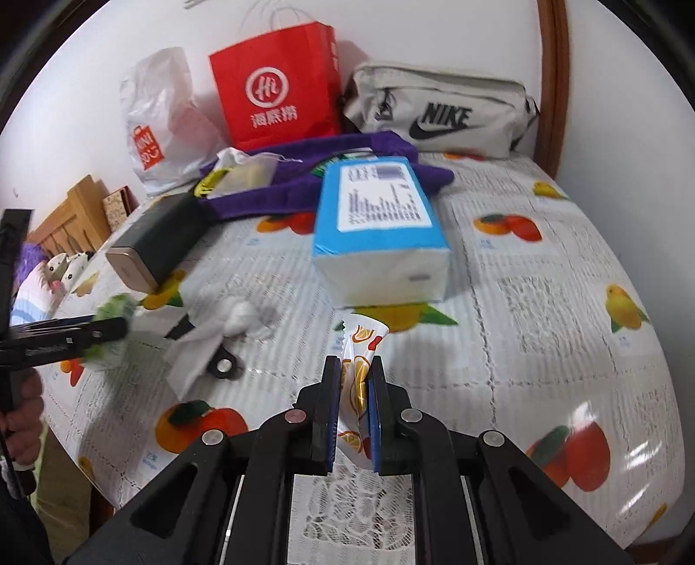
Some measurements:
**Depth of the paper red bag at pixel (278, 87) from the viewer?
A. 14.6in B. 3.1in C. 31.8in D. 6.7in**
A

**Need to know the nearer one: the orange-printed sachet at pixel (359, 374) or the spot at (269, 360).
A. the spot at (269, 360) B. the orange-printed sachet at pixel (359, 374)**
B

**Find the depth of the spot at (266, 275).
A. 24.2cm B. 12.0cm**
A

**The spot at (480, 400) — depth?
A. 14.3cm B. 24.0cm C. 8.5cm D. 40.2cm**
A

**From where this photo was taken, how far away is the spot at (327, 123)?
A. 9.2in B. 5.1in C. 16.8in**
C

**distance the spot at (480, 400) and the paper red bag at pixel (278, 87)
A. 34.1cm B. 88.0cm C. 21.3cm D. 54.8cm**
D

